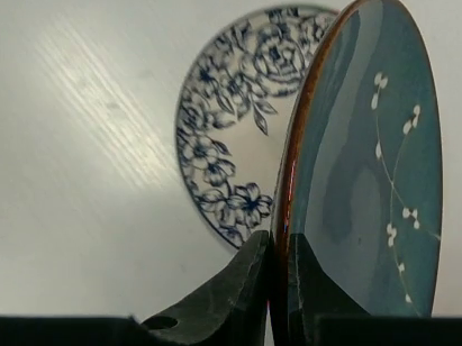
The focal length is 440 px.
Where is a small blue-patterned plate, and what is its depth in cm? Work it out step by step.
Location: (243, 82)
Edges: (206, 219), (272, 8)
Size in pixels = √((272 − 206)² + (219 − 8)²) = 221 px
Actual size ≈ 17.8 cm
Distance = focal length × actual size ÷ size in pixels = 440 × 17.8 ÷ 221 = 35.4 cm
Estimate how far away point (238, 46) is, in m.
0.354
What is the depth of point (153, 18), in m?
0.361
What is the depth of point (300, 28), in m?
0.371
